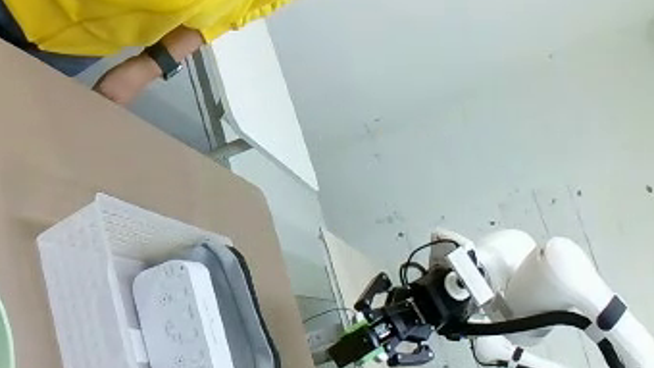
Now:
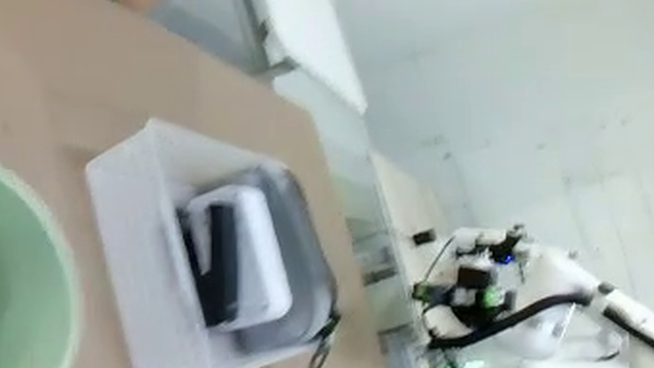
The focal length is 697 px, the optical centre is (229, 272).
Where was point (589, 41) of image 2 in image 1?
[541, 117]
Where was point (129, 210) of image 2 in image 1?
[77, 282]
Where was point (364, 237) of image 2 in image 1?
[316, 315]
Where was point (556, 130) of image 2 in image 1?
[509, 205]
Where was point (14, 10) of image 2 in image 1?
out of view
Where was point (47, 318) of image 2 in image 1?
out of view
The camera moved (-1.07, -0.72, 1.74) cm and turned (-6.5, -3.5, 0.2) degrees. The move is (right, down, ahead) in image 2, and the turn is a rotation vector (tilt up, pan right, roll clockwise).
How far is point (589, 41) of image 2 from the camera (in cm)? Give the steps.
Same point in image 1: (541, 117)
Lens distortion: too large to triangulate
Depth by eye: about 316.7 cm
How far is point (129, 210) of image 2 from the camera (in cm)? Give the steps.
Same point in image 1: (77, 282)
Lens distortion: small
Corrected for the turn = (77, 282) rotated by (6.5, 3.5, -0.2) degrees = (120, 203)
Disparity in x = 120 - 129 = -9 px, too small to triangulate
Depth by eye: about 54.3 cm
